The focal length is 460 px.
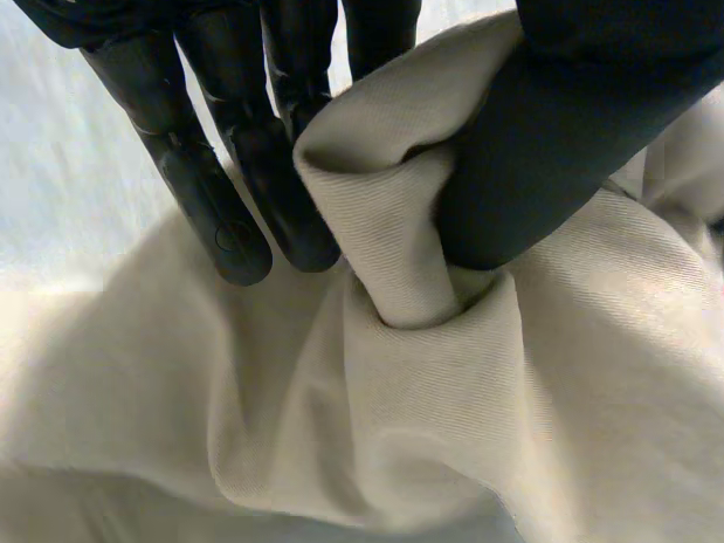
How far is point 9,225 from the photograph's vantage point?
51.4cm

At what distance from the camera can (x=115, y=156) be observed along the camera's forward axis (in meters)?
0.55

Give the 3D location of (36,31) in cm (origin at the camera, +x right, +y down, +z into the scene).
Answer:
(-34.3, -25.4, 48.6)

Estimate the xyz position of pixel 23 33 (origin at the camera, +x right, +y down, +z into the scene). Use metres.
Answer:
(-0.352, -0.248, 0.481)

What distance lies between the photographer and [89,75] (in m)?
0.52

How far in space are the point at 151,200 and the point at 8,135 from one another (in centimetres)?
15.4

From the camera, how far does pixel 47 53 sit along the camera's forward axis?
19.45 inches

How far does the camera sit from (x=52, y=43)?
19.46 inches

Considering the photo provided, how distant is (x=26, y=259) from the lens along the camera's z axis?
20.84 inches

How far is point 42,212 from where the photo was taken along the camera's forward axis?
52.6 cm

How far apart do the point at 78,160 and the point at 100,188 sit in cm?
3.7

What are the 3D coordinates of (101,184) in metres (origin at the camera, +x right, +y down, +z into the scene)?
(-0.311, -0.104, 0.547)

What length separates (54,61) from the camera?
49.8cm

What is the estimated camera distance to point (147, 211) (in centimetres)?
57.8
